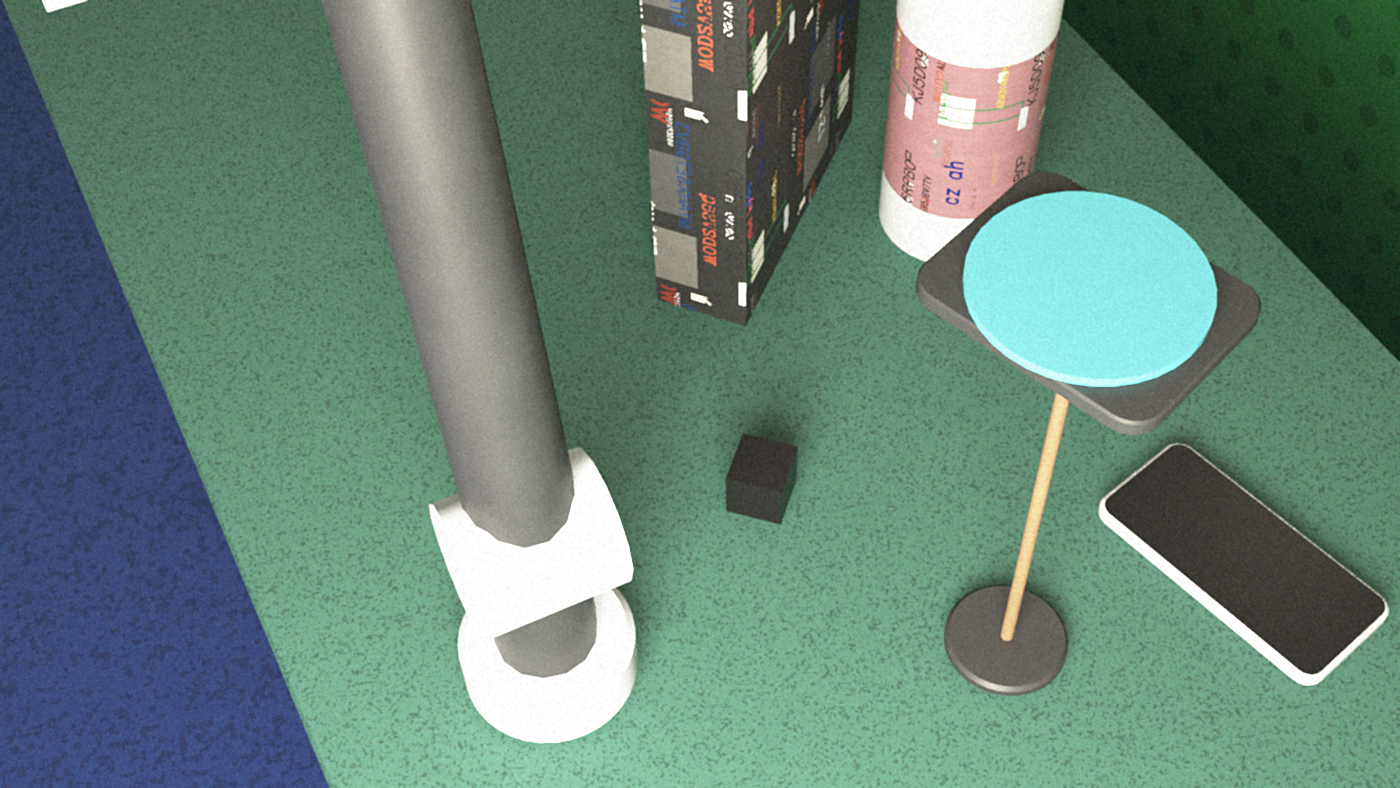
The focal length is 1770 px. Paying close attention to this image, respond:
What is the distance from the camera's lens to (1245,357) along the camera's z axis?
3.300 feet

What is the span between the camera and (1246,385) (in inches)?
39.11

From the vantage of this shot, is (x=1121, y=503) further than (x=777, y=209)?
No

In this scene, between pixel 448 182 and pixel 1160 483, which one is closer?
pixel 448 182

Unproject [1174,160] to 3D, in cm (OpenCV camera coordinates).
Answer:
(29.5, -14.5, 110.3)

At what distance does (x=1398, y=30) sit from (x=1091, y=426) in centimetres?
54.0

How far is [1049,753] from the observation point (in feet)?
2.815

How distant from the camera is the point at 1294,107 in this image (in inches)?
57.62

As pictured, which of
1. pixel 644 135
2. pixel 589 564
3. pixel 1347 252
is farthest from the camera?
pixel 1347 252

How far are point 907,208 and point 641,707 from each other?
340 mm

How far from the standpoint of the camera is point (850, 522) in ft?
3.091

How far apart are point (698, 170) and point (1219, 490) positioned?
0.324 m

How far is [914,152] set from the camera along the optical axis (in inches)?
39.21

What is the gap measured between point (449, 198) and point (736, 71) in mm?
266

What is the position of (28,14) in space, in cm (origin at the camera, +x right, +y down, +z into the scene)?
(-45.7, -25.8, 120.7)

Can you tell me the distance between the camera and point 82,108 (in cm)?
114.9

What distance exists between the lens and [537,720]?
0.844 metres
